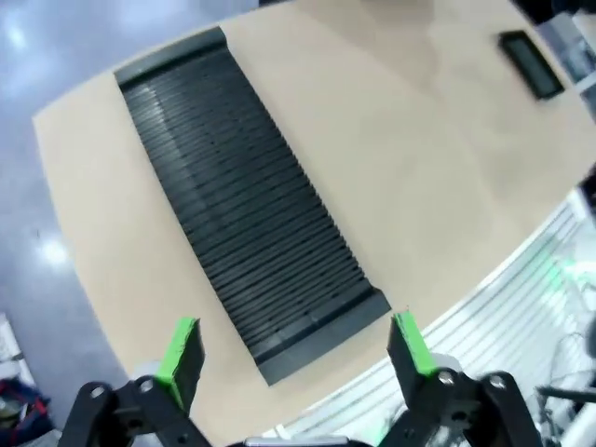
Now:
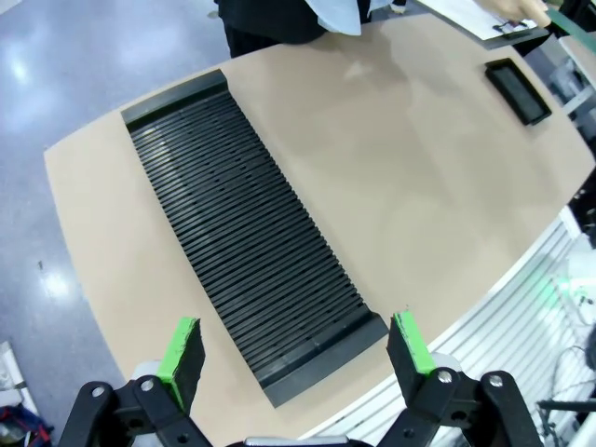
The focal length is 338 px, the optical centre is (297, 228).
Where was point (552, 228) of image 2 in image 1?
[559, 210]
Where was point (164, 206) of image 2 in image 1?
[156, 169]
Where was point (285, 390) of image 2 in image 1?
[280, 368]
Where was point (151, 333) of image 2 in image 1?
[141, 305]
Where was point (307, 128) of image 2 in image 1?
[311, 89]
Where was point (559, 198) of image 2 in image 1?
[567, 180]
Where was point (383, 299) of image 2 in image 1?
[385, 273]
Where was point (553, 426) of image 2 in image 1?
[550, 412]
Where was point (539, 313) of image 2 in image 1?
[542, 296]
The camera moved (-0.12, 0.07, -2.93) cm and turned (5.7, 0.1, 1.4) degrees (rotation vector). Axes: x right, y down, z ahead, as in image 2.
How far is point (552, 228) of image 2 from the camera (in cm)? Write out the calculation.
Same point in image 1: (559, 210)
Lens distortion: too large to triangulate
Depth ≈ 76.1 cm
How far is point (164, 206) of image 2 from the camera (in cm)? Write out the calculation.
Same point in image 1: (156, 169)
Lens distortion: too large to triangulate
Depth ≈ 45.1 cm
